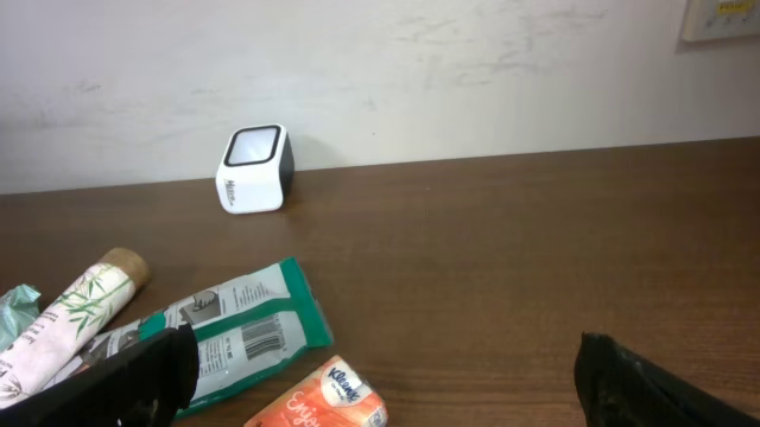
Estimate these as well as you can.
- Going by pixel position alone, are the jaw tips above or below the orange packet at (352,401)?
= above
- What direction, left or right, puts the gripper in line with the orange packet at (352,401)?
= left
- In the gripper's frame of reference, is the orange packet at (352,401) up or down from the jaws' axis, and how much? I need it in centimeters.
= 13.1 down
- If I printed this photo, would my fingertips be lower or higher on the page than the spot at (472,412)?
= higher
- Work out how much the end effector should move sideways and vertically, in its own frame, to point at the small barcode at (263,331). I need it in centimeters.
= 9.5 left / 15.0 down
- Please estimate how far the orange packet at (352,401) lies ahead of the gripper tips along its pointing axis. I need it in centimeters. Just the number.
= 9.3
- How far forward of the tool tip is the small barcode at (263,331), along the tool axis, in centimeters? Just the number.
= 17.5
